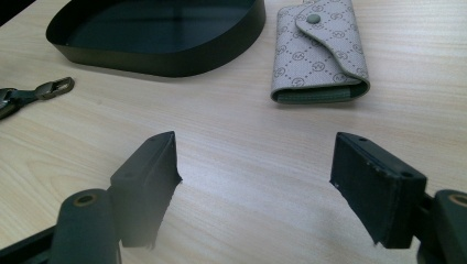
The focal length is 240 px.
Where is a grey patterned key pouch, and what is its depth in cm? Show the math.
Location: (319, 73)
Edge pixels: (277, 51), (362, 51)
Span in pixels = 362 - 277 = 85 px
Actual span ≈ 6.0 cm
Distance from the camera = focal length * actual span / span in pixels = 240 * 6.0 / 85 = 16.9 cm
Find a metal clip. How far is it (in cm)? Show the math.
Location: (58, 87)
Edge pixels: (35, 95), (73, 82)
Span in pixels = sqrt((73 - 35)^2 + (95 - 82)^2) = 40 px
Actual span ≈ 4.3 cm
Distance from the camera = focal length * actual span / span in pixels = 240 * 4.3 / 40 = 25.8 cm
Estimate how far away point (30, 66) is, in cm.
32.6
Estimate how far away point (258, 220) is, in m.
0.140
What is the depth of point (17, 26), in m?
0.425
